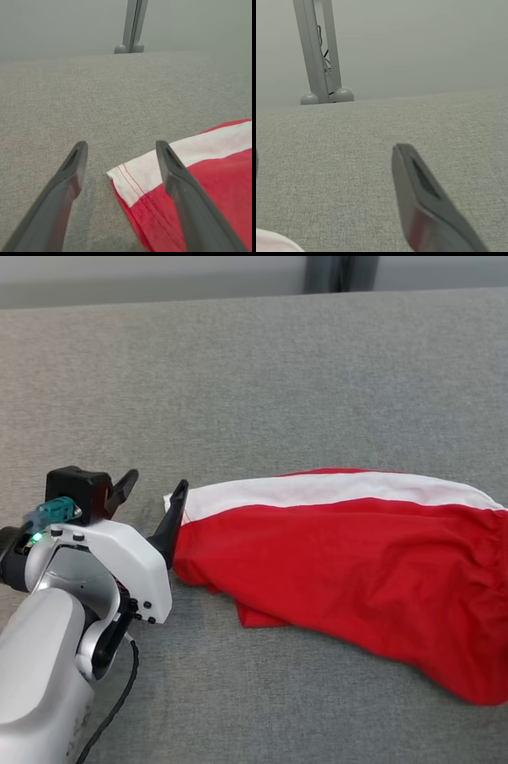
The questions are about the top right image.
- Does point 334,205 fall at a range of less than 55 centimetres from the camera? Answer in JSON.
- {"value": true}
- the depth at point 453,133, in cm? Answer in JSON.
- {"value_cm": 32.1}
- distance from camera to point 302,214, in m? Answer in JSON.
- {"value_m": 0.231}
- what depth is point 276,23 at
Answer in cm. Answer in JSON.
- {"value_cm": 61.1}
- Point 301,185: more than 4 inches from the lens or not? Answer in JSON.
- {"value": true}
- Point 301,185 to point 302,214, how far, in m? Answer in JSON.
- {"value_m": 0.031}
